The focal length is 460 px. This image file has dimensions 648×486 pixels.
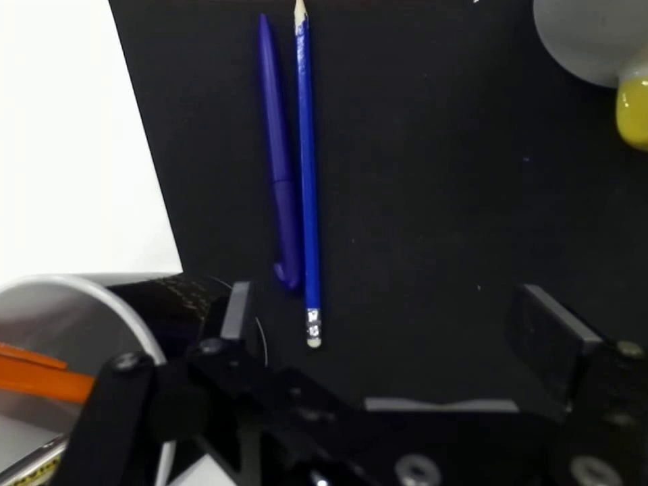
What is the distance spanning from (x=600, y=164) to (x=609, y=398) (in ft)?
0.485

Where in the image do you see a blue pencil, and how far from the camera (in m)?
(307,175), 0.226 m

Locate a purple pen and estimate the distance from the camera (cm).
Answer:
[279, 155], 22.6 cm

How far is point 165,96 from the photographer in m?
0.245

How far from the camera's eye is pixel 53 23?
258 mm

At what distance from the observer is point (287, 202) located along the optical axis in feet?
0.737

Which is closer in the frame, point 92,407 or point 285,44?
point 92,407

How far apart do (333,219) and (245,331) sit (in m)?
0.111

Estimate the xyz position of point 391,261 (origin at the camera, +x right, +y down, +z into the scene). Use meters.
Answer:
(0.031, 0.009, 0.222)

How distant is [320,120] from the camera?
0.758ft

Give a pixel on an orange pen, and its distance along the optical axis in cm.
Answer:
(5, 367), 14.8 cm

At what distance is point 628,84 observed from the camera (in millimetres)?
197

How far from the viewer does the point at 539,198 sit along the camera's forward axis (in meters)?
0.215

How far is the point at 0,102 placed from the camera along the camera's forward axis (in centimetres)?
26.0

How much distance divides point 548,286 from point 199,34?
21.3 cm

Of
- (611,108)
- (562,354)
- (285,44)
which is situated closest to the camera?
(562,354)

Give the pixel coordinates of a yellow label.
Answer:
[47,468]

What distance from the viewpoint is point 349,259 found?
0.225m

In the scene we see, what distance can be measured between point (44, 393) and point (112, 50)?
0.618 feet

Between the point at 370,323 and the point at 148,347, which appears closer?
the point at 148,347

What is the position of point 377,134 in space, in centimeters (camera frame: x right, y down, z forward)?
(2.6, -5.3, 22.7)
